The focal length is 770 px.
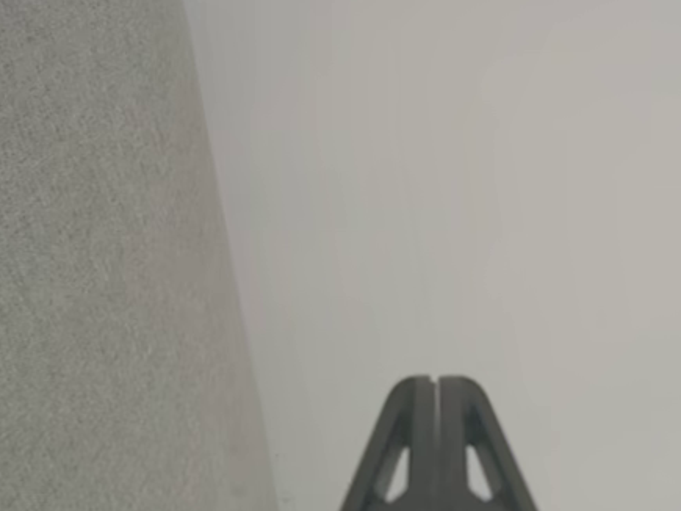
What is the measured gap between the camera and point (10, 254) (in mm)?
236

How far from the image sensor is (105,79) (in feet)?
0.966

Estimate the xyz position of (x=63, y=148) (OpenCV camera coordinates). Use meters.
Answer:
(-0.089, -0.035, 0.264)

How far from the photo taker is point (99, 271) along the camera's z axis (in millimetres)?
284

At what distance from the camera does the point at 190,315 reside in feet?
1.180

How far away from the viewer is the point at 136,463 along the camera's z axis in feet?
0.995

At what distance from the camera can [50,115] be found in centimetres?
25.7

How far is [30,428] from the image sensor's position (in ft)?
0.795

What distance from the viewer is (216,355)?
0.388m

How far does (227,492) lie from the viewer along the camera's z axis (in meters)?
0.396
